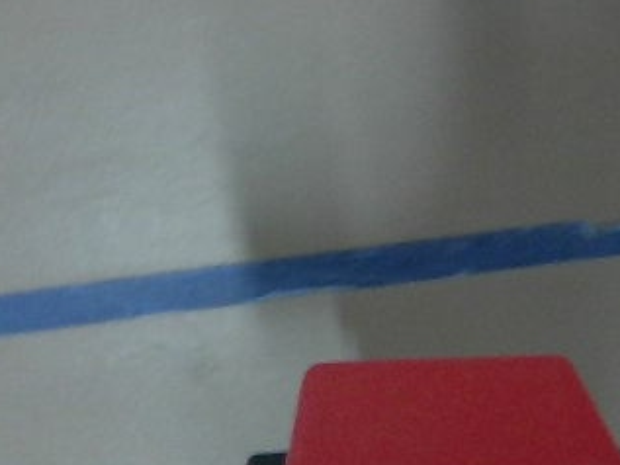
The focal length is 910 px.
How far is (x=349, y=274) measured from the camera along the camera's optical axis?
0.719 feet

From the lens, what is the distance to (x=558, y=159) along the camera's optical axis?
8.34 inches

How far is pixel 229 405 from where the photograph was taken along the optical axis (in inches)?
8.94

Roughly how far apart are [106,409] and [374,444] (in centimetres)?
11.2

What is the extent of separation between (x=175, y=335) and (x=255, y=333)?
19 millimetres

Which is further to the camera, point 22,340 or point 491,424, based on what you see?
point 22,340

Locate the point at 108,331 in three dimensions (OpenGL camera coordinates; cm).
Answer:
(-4.8, -2.4, -22.4)

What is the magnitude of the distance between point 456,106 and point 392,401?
8.9cm

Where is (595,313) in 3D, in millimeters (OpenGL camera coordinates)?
(70, -20, -219)

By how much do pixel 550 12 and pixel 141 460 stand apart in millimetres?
147

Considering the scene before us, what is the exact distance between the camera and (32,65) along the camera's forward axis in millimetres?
211

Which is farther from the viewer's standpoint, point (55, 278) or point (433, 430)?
point (55, 278)

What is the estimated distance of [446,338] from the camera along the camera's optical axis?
8.73 inches

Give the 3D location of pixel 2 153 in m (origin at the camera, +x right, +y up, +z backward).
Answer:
(-0.071, 0.019, -0.216)

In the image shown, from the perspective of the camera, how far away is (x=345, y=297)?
0.724 ft

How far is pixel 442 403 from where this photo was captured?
142 millimetres

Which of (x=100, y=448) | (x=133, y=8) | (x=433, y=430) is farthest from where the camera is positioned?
(x=100, y=448)

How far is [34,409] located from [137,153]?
0.068 meters

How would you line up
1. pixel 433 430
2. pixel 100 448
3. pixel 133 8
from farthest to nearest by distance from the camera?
pixel 100 448 → pixel 133 8 → pixel 433 430

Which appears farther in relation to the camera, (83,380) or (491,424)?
(83,380)

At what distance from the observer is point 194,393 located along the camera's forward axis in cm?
22.7

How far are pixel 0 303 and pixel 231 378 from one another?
58 mm

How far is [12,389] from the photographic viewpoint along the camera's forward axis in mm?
228
